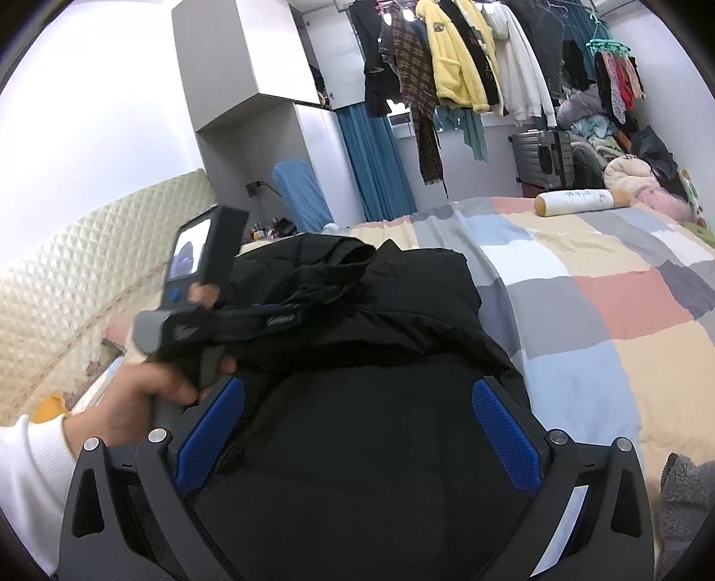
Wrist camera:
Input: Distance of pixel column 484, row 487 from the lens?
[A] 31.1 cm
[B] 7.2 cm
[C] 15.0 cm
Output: C
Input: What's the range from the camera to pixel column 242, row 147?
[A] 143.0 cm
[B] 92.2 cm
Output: A
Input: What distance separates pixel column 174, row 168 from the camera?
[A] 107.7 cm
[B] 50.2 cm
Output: A
